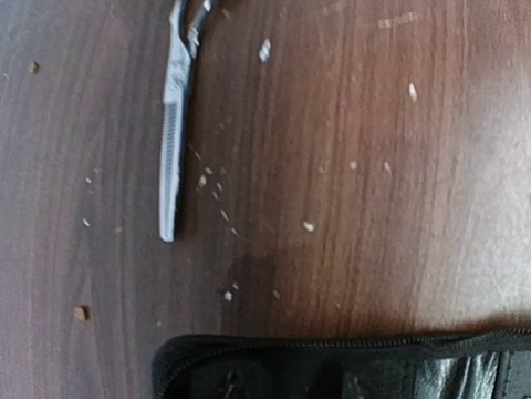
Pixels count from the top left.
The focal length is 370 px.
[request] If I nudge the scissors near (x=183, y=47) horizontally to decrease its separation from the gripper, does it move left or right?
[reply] Right
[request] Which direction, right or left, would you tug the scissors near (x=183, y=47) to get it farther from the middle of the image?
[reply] Left
